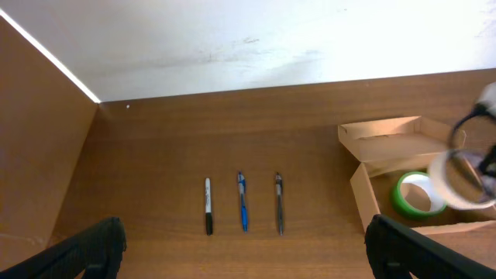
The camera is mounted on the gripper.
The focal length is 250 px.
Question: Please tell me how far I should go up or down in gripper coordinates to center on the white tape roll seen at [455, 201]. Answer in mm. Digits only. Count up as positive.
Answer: -184

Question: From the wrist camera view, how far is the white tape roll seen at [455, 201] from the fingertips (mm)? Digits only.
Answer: 440

